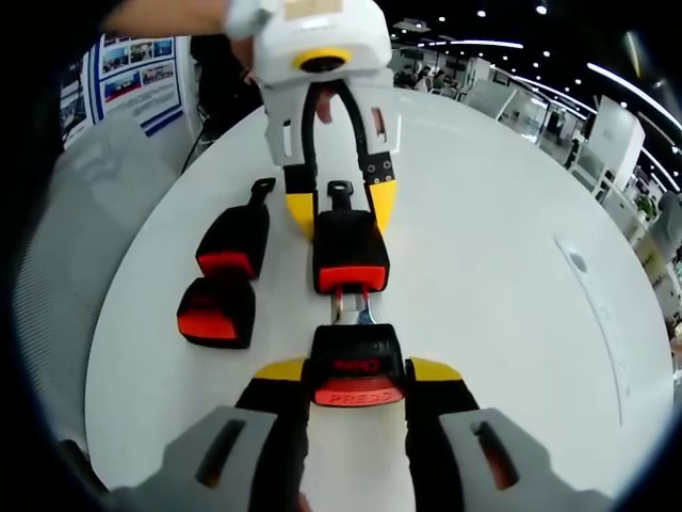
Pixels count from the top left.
Seen from the camera, the spot at pixel (179, 191) lies at a depth of 26.2 cm.
From where the picture was taken, the spot at pixel (315, 300) is about 16.1 cm away.
Looking through the camera, the spot at pixel (375, 386) is about 10.0 cm away.
The distance from the spot at pixel (190, 228) to the spot at pixel (177, 197) is 10.1 cm.
The camera is separated from the spot at pixel (444, 93) by 385.9 cm.
The direct distance between the spot at pixel (179, 191) and the spot at pixel (311, 432) works out to 35.2 cm.
Of the spot at pixel (311, 432) and the spot at pixel (190, 228), the more distant from the viewpoint is the spot at pixel (190, 228).
